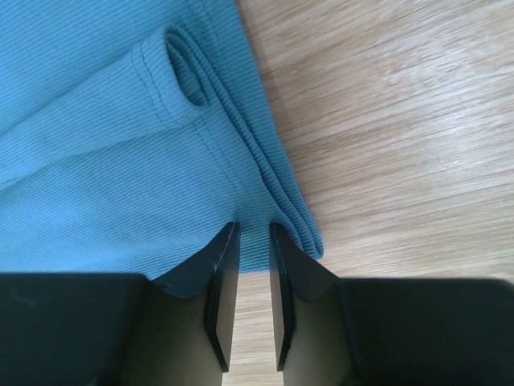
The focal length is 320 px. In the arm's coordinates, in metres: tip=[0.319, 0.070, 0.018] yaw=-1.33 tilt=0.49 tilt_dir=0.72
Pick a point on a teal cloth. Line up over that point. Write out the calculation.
Teal cloth: pixel (140, 144)
Spot straight below the gripper: (253, 227)
Gap right in the image: about -0.053 m
Gap up in the image: about 0.039 m
Image right, in the arm's axes = (cos(yaw), sin(yaw)) = (cos(-1.33), sin(-1.33)) = (0.238, -0.971)
Image up, in the arm's axes = (-sin(yaw), cos(yaw)) = (0.971, 0.238)
Move = gap right * image right + gap up * image up = -0.053 * (0.238, -0.971) + 0.039 * (0.971, 0.238) = (0.025, 0.061) m
New position = tip + move = (0.319, 0.070) + (0.025, 0.061) = (0.344, 0.131) m
Length of the move = sqrt(0.025^2 + 0.061^2) = 0.066 m
Lined up to begin with (within 0.02 m)? 0.066 >= 0.02, so no
